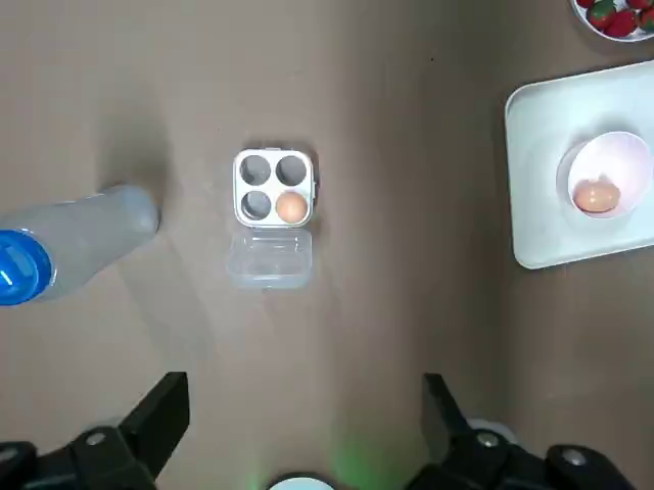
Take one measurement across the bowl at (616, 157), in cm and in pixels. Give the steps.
Actual size ≈ 11.8 cm
Opposite edges: (594, 139), (621, 215)
Size in the image = √((621 - 594)² + (215 - 139)²) = 81 px
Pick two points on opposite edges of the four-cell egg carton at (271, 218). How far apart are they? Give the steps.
Actual size ≈ 9.8 cm
Opposite edges: (236, 217), (308, 220)
Size in the image = √((308 - 236)² + (220 - 217)²) = 72 px
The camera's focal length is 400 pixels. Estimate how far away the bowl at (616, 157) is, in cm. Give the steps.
Depth = focal length × actual size / size in the image = 400 × 11.8 / 81 = 58.3 cm
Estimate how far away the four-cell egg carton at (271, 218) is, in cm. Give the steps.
Depth = focal length × actual size / size in the image = 400 × 9.8 / 72 = 54.4 cm
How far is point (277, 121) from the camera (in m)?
0.534
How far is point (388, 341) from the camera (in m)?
0.623
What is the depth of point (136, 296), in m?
0.583
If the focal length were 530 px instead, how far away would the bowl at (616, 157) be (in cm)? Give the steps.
Depth = focal length × actual size / size in the image = 530 × 11.8 / 81 = 77.2 cm
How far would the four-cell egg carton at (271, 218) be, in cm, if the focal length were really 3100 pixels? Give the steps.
Depth = focal length × actual size / size in the image = 3100 × 9.8 / 72 = 421.9 cm
